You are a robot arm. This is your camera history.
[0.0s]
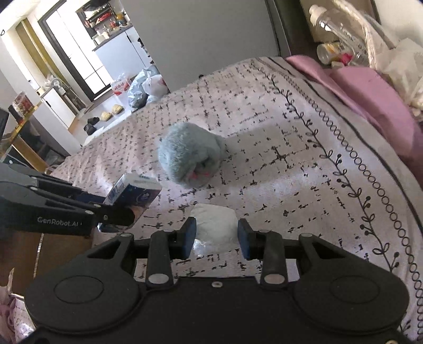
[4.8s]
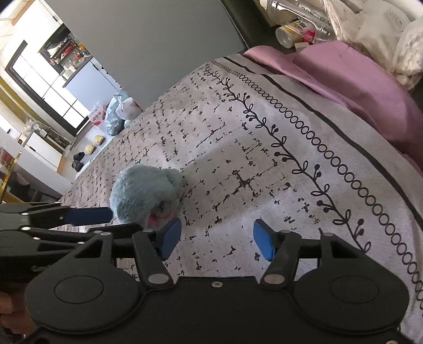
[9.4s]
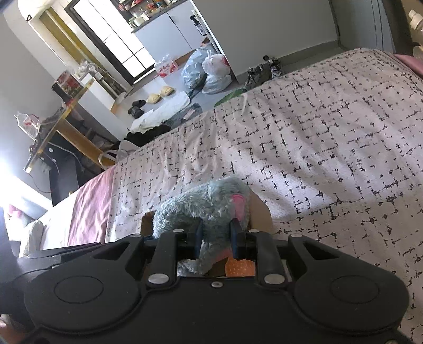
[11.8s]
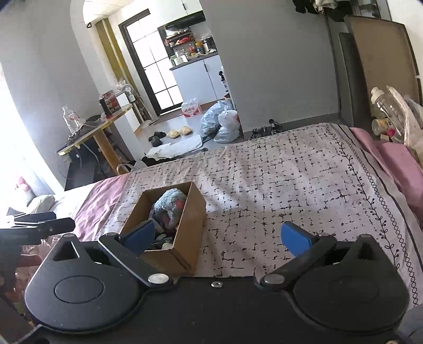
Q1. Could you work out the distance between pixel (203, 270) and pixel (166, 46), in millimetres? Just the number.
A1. 3305

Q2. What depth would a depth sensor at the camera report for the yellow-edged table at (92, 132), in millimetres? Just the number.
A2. 865

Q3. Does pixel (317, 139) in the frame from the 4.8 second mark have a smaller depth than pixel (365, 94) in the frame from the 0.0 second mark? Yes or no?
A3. Yes.

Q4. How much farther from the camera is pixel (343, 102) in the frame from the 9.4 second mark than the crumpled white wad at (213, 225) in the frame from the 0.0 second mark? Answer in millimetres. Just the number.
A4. 180

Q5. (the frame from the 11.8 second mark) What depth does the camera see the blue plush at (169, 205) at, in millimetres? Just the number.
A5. 432

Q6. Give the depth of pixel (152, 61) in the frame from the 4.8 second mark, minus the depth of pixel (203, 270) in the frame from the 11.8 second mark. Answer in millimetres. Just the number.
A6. 779

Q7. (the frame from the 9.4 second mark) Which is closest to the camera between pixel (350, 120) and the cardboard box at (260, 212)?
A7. cardboard box at (260, 212)

